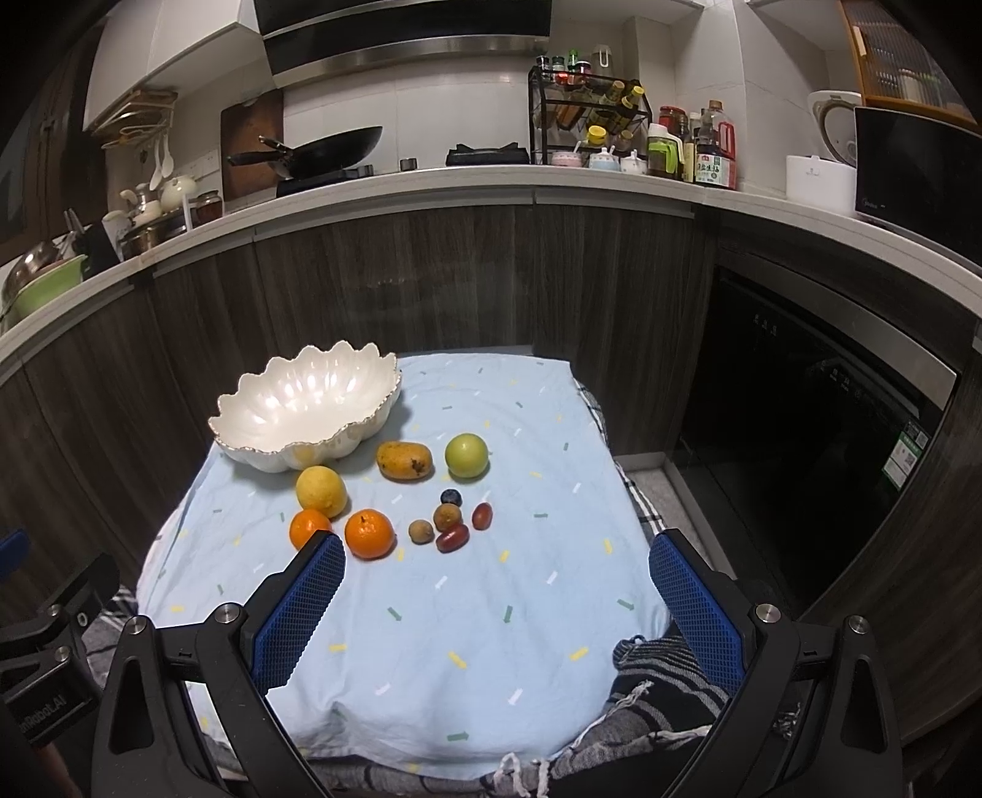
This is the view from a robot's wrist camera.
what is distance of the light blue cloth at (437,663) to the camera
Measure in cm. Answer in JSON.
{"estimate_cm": 23.9}
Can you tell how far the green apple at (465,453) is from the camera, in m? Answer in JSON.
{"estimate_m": 0.394}
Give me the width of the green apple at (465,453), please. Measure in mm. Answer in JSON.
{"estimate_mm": 46}
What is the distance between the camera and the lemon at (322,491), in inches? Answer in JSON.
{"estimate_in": 13.5}
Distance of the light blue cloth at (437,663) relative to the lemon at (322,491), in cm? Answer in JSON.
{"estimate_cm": 19.9}
